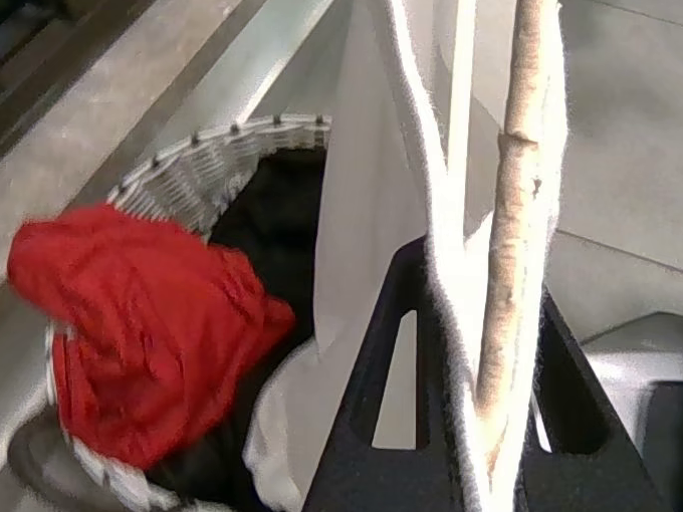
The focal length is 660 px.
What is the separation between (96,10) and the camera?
74.5cm

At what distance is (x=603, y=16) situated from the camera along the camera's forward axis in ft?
4.13

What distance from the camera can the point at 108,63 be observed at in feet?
2.52

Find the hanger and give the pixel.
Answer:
(516,216)

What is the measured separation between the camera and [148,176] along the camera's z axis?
61.1 cm

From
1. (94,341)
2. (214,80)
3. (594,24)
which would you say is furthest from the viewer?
(594,24)

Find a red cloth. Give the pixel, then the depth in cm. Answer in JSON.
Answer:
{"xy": [139, 336], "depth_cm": 48.8}

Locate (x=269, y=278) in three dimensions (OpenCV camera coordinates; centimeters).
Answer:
(-6.0, 2.0, 56.7)

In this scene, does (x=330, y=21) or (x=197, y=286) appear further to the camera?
(x=330, y=21)

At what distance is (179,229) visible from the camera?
1.839 ft

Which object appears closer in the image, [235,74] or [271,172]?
[271,172]

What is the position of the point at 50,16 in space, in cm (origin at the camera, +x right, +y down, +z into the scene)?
(-30.6, -25.4, 73.3)

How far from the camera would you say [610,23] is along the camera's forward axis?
1.25 meters

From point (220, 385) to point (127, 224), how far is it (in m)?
0.15

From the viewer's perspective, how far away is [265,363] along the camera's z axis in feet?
1.72

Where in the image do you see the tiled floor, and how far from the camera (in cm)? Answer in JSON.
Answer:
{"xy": [660, 144], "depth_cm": 107.9}

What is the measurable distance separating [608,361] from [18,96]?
0.63 meters

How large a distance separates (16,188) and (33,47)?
151 millimetres

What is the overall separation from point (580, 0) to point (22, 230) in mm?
1157

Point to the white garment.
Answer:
(380,164)

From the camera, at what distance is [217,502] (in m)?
0.50

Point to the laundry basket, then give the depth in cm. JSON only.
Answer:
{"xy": [208, 164], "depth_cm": 64.5}
